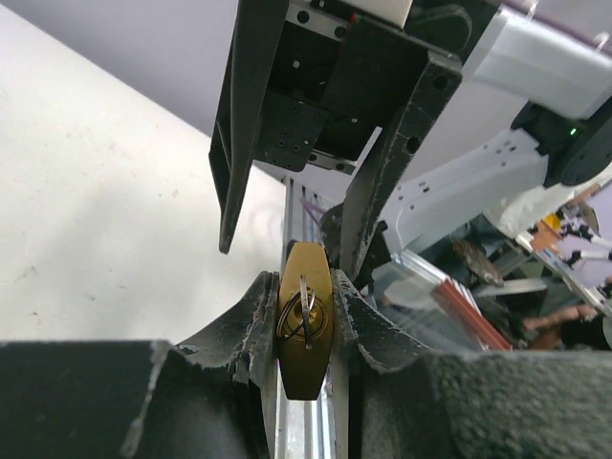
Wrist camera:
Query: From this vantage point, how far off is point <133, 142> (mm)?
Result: 502mm.
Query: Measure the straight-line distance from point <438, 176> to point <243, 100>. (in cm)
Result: 31.4cm.
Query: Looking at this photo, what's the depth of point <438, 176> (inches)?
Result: 16.9in.
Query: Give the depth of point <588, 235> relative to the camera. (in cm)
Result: 256.6cm.
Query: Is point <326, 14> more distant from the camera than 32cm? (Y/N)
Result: N.
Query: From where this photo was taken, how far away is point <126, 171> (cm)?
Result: 45.2cm.
